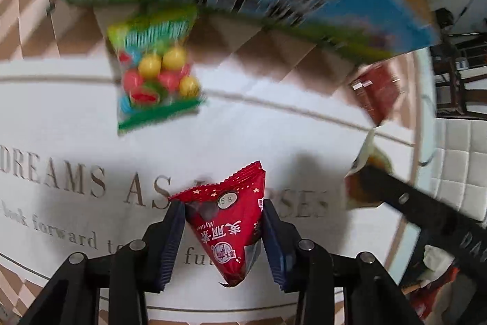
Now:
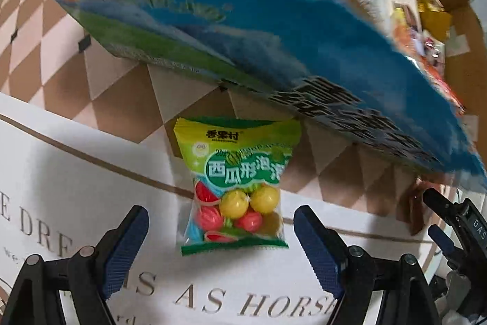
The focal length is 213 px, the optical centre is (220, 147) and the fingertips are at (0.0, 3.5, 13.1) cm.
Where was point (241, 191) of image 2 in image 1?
[152, 53]
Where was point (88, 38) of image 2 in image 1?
[52, 4]
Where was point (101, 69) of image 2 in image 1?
[62, 22]
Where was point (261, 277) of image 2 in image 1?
[198, 157]
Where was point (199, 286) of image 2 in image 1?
[143, 174]
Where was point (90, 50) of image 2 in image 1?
[54, 11]
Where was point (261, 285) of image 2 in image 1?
[200, 167]
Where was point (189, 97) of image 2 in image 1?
[120, 16]
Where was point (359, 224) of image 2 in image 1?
[295, 99]
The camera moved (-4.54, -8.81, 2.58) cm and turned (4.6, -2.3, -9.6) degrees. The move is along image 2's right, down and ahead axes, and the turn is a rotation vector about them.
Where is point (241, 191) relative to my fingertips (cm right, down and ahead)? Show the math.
Same point in image 1: (152, 53)
Lens distortion: too large to triangulate
Estimated depth ≈ 13.1 cm
Right of the camera = (x − centre x) × depth / focal length = (241 − 220) × 13.1 / 213 = 1.3 cm
Down from the camera = (y − centre y) × depth / focal length = (191 − 147) × 13.1 / 213 = 2.7 cm
From the fingertips = (right, down, depth) − fingertips = (1.3, 2.7, 13.1) − (0.0, 3.5, 13.1) = (1.3, -0.8, 0.0) cm
Would closing now pinch that exact spot? yes
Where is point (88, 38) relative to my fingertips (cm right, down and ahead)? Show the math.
Same point in image 1: (52, 4)
Lens distortion: too large to triangulate
Estimated depth ≈ 13.9 cm
Right of the camera ≈ -11.4 cm
Down from the camera ≈ -9.4 cm
From the fingertips = (right, down, depth) − fingertips = (-11.4, -9.4, 13.9) − (0.0, 3.5, 13.1) = (-11.4, -12.9, 0.8) cm
Would closing now pinch that exact spot? no
